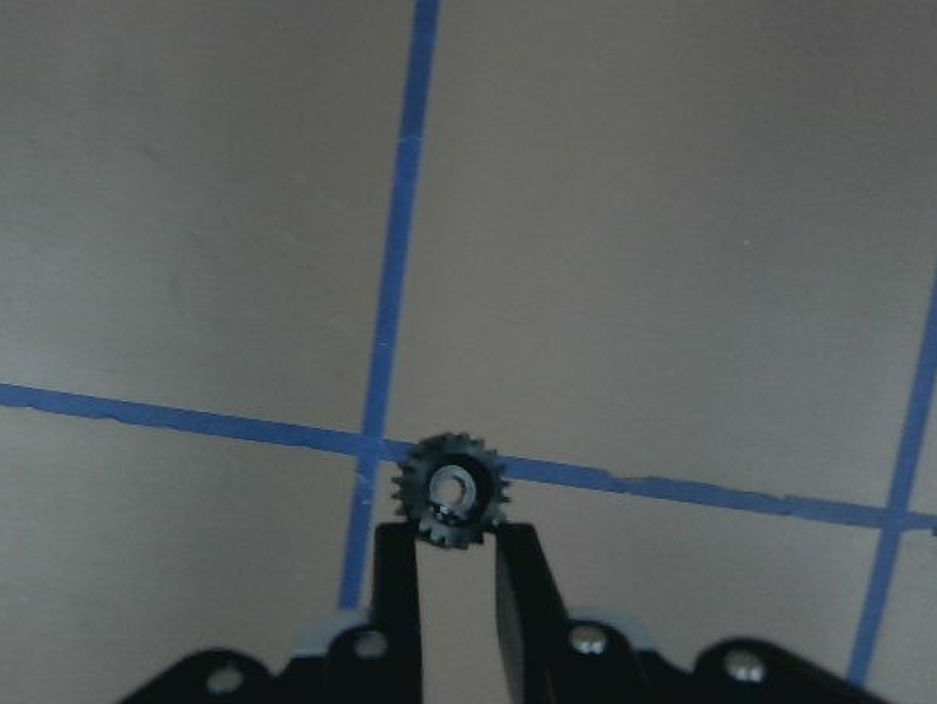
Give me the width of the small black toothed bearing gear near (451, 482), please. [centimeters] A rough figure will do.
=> 2 centimeters
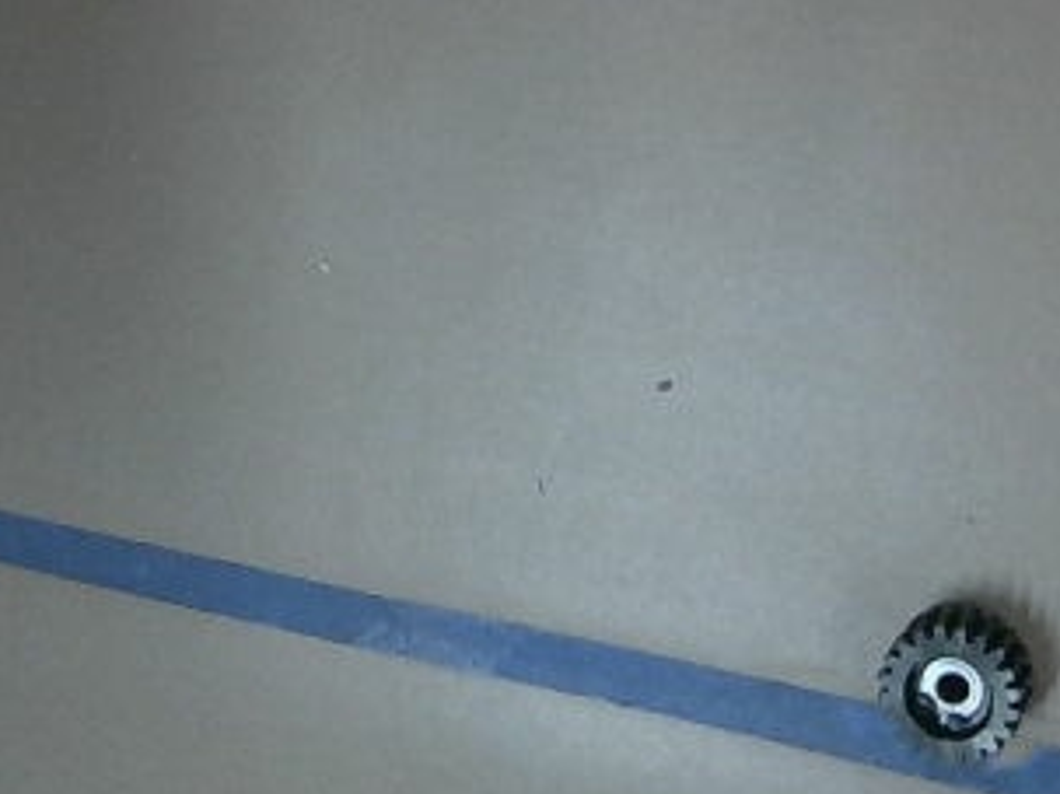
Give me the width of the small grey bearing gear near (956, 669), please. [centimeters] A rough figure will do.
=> 2 centimeters
